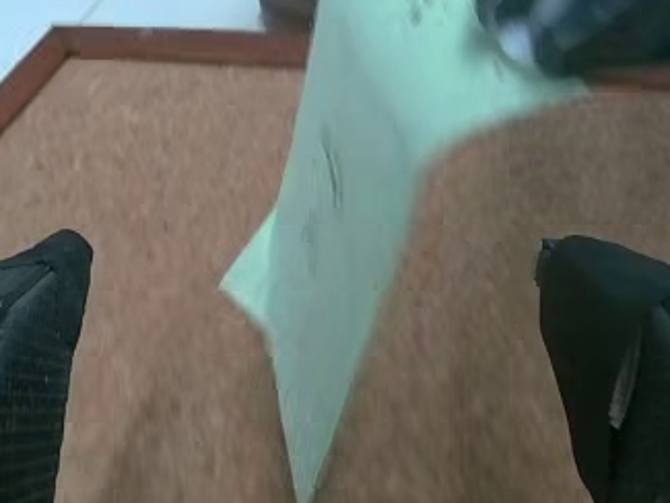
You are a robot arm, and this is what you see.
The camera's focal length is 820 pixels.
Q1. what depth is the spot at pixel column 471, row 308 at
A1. Around 18.2 cm

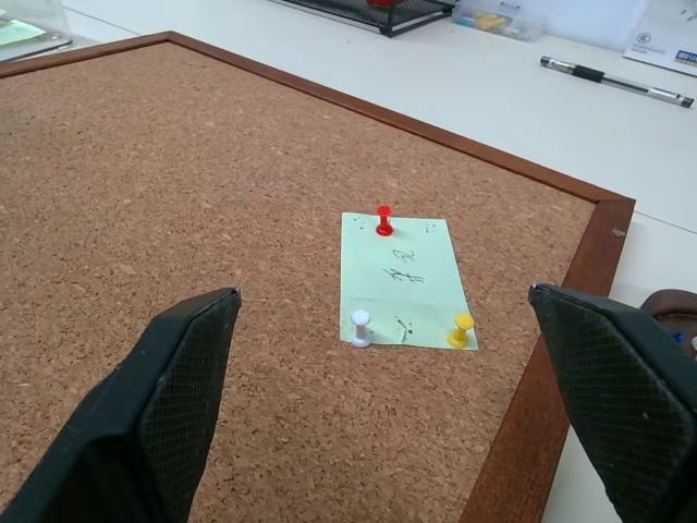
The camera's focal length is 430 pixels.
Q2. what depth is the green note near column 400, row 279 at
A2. Around 17.6 cm

